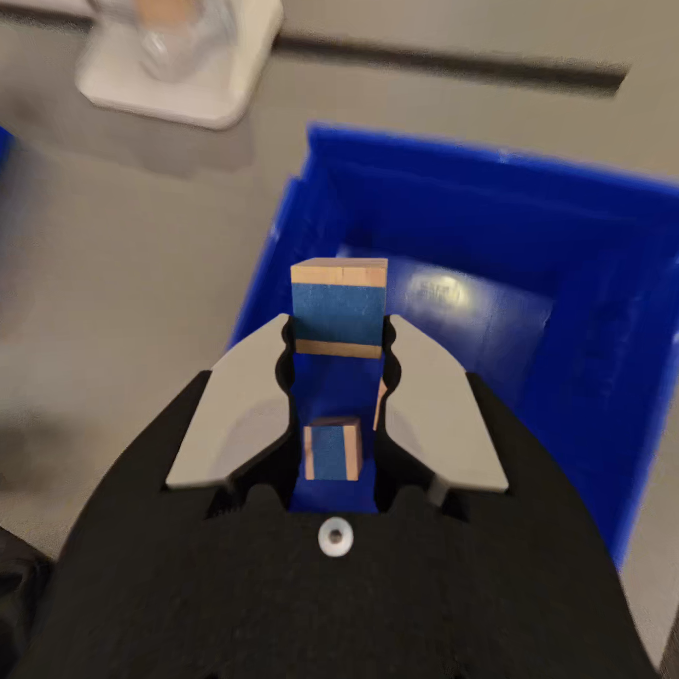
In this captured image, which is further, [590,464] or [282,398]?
[590,464]

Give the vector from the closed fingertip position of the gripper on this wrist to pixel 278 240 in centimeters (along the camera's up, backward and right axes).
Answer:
(4.9, -2.6, -3.6)

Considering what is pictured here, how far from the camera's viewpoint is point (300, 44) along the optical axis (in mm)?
302

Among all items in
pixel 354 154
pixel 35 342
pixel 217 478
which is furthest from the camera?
pixel 35 342

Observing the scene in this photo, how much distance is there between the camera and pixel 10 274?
33.8cm

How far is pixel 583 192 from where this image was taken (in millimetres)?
151

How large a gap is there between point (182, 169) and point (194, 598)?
381 millimetres

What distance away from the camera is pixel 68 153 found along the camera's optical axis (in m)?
0.34

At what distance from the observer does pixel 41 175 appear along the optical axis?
0.35 meters

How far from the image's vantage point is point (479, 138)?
257 millimetres

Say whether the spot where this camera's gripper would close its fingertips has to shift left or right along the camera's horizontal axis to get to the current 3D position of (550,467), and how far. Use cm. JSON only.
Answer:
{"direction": "right", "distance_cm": 4.9}

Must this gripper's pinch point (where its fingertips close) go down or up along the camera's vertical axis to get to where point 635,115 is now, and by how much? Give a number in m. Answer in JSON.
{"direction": "up", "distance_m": 0.176}

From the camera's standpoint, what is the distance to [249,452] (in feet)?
0.22

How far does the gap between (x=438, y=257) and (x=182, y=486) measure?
9.54 inches

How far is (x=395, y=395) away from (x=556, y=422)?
0.527 ft

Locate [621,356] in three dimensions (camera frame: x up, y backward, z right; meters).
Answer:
(-0.009, -0.150, 0.149)

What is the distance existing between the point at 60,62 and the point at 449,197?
52.8 centimetres

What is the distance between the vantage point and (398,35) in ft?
0.93

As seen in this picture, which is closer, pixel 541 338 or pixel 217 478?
pixel 217 478

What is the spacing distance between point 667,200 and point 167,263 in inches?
14.88

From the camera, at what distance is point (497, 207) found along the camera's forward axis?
0.18 m

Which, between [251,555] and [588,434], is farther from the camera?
[588,434]

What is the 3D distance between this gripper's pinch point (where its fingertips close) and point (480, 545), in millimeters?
108

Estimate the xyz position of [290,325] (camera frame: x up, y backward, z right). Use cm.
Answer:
(0.6, -12.1, -2.1)

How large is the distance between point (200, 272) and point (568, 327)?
0.32 meters

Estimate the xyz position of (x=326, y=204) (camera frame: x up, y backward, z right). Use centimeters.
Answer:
(10.0, -21.1, -0.9)

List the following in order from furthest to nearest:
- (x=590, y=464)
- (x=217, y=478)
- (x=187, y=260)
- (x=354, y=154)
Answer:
(x=187, y=260) > (x=354, y=154) > (x=590, y=464) > (x=217, y=478)
